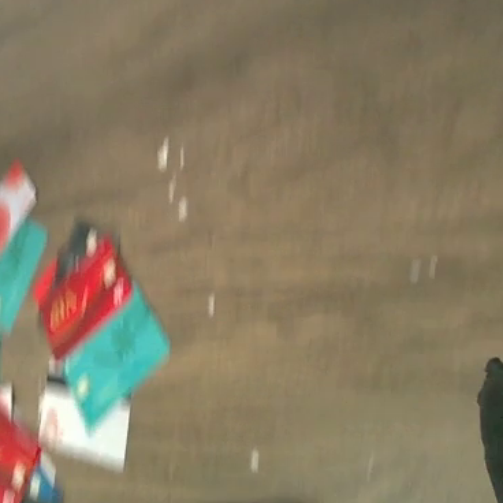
Is the red credit card at pixel (67, 317) positioned on the left of my jaws?
Answer: yes
Tell me if the teal card at pixel (12, 272) is on the left or right side of the fingertips as seen in the image.
Answer: left
